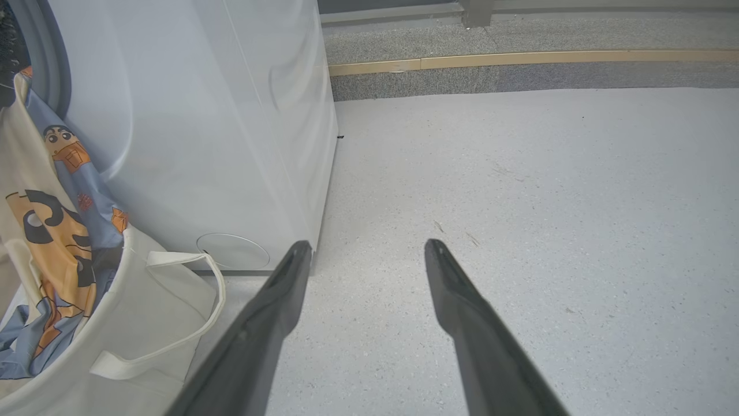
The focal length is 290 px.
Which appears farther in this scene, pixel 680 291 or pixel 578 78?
pixel 578 78

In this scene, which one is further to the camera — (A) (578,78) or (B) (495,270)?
(A) (578,78)

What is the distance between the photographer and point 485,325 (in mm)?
73

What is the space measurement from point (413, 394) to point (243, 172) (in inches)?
14.30

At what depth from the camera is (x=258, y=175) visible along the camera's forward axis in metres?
0.326

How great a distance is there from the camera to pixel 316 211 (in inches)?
20.70

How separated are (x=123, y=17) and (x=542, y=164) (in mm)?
750

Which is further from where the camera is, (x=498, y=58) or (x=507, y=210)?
(x=498, y=58)

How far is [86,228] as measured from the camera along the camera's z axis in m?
0.326

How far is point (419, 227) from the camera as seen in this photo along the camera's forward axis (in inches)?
22.39

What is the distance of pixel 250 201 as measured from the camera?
361 millimetres

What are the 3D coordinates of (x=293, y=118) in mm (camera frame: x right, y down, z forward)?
(-105, -126, 407)

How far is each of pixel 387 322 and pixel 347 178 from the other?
349mm

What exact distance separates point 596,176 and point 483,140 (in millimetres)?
262

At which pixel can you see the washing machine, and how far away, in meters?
(202, 115), 0.269 meters

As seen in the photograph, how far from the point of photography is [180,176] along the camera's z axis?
0.331m

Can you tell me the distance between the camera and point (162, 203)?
1.218ft

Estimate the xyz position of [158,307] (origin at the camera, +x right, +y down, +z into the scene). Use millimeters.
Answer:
(-263, 128, 354)
